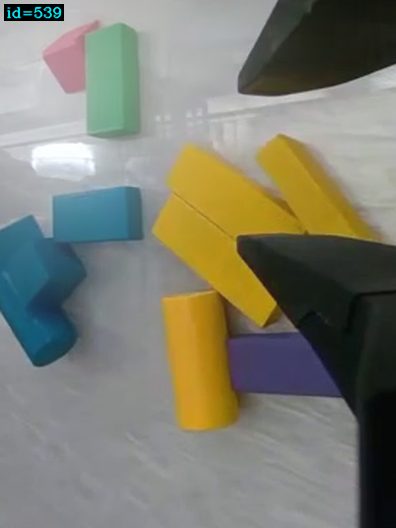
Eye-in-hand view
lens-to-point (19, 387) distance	339 mm
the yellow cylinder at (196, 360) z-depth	220 mm
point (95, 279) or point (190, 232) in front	Point (190, 232)
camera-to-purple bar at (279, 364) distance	212 mm
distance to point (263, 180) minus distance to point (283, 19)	148 mm
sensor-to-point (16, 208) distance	329 mm
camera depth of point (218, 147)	235 mm
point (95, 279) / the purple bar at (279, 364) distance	131 mm
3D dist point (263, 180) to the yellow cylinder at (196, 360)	89 mm
